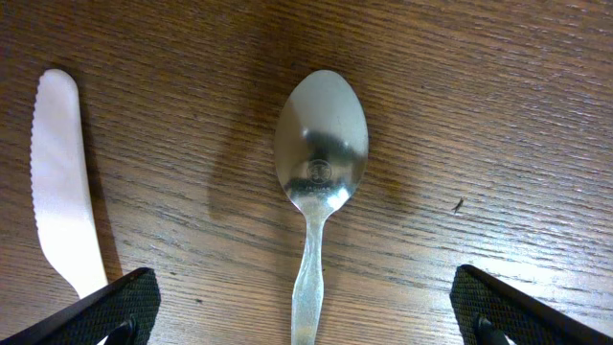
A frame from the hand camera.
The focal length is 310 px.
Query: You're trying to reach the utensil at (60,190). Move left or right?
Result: Left
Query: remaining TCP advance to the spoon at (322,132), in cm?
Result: Around 1.7 centimetres
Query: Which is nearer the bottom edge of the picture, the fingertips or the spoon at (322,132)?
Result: The fingertips
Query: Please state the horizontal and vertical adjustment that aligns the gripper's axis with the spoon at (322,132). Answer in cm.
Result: 0.5 centimetres right and 4.2 centimetres up
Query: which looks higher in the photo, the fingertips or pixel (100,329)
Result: The fingertips
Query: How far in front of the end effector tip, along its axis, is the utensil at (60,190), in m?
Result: Around 0.023 metres
